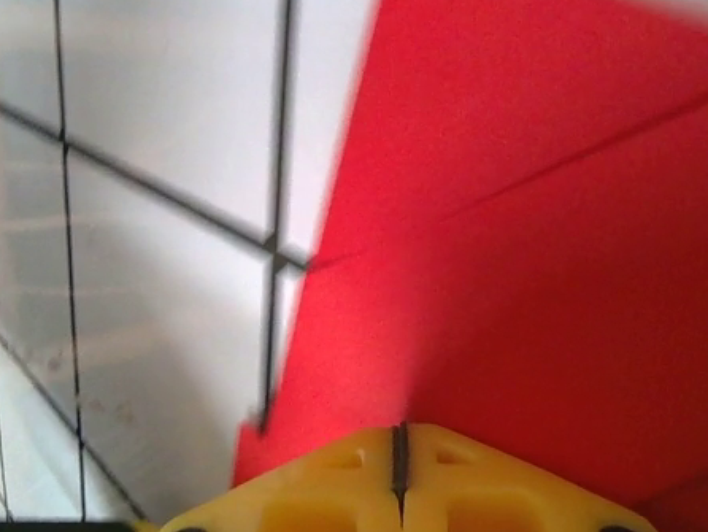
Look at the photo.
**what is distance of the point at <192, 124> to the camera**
12.7 cm

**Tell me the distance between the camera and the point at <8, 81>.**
20.7 cm

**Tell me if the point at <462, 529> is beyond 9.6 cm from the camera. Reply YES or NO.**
NO

